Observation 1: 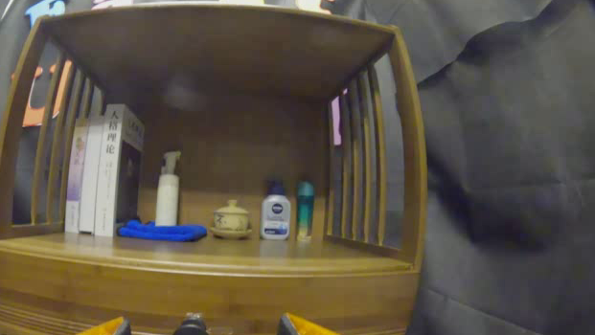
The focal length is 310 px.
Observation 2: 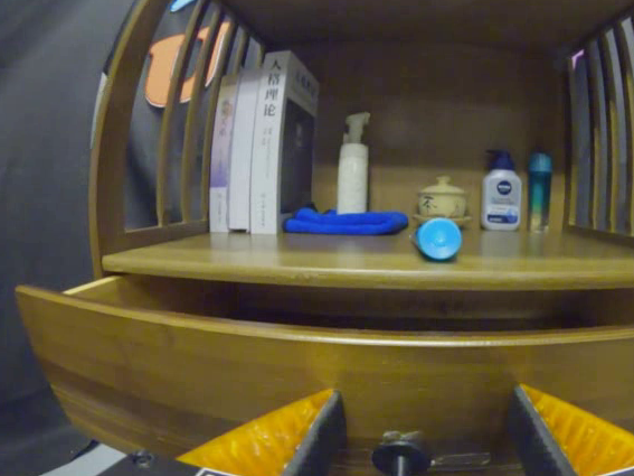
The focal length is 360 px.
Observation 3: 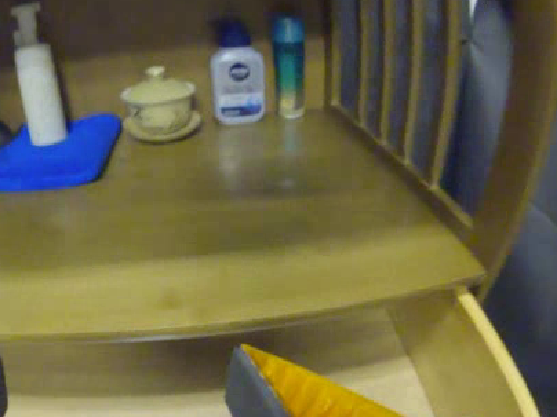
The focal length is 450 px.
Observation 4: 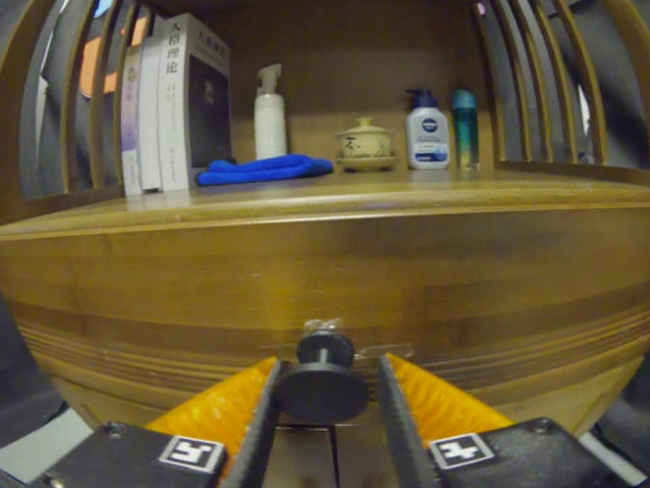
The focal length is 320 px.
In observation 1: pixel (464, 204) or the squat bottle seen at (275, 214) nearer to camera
the squat bottle seen at (275, 214)
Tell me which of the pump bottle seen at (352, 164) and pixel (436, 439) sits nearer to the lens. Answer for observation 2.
pixel (436, 439)
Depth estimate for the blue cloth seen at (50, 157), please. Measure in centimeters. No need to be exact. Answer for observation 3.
about 39 cm
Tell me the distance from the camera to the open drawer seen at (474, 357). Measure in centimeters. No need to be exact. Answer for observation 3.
about 27 cm
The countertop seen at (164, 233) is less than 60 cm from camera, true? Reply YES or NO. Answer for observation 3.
YES
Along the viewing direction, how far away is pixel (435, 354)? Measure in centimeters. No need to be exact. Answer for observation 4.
about 14 cm
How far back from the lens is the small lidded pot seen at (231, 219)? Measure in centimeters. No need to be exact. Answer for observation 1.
about 58 cm
